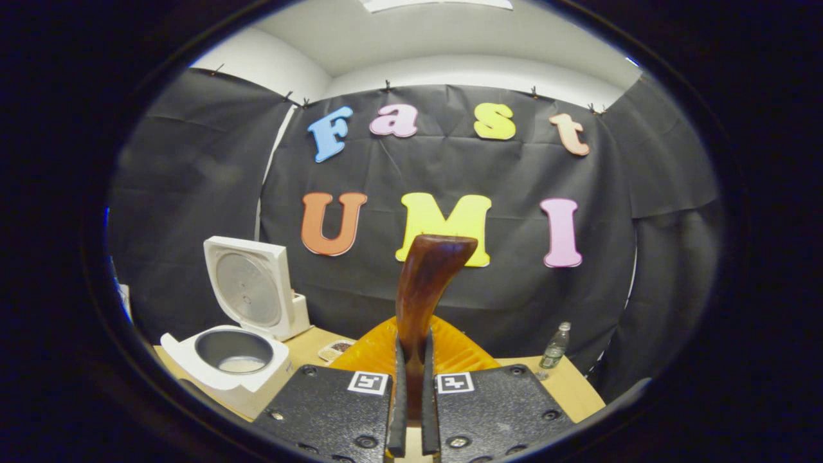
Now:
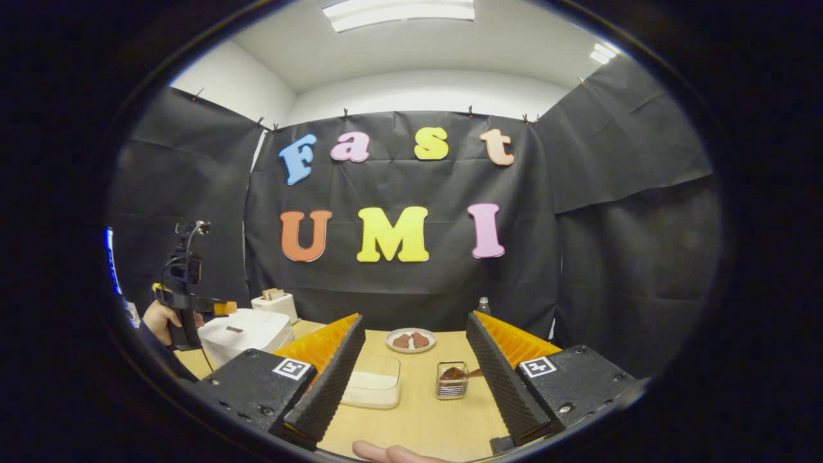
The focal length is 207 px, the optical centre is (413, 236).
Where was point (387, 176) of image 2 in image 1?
[440, 155]
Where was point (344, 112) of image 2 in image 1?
[386, 84]
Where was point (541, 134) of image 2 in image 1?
[611, 127]
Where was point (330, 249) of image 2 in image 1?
[361, 242]
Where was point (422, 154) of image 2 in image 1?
[484, 132]
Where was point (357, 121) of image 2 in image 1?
[402, 94]
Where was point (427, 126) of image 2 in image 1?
[487, 101]
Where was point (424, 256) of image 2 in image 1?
[484, 260]
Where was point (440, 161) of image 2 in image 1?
[506, 141]
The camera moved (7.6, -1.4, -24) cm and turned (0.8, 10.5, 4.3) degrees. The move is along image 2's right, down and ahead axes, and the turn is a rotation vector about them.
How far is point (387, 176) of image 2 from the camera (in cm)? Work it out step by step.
Match in image 1: (440, 155)
Lens distortion: too large to triangulate
Depth by eye ~ 103.9 cm
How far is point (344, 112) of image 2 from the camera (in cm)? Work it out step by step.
Match in image 1: (386, 84)
Lens distortion: too large to triangulate
Depth by eye ~ 102.8 cm
